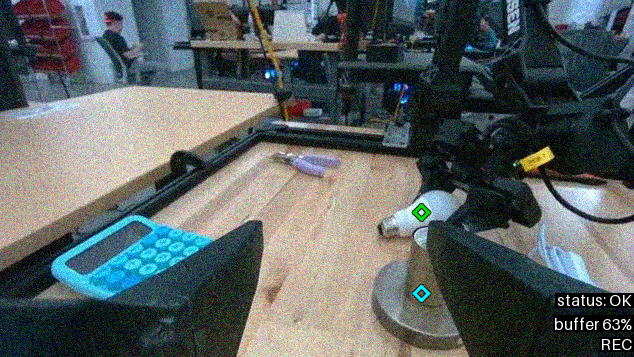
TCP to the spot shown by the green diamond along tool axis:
0.270 metres
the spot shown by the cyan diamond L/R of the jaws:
right
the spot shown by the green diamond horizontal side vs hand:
right
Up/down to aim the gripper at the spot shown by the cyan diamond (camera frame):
down
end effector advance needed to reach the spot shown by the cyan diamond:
0.138 metres
